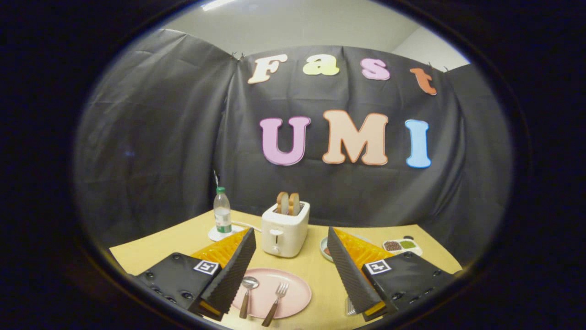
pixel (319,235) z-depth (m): 0.573
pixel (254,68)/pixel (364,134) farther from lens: pixel (254,68)
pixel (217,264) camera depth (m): 0.064
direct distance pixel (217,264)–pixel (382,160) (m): 0.801
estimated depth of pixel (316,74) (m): 0.753
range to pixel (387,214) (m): 0.672
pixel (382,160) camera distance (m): 0.683
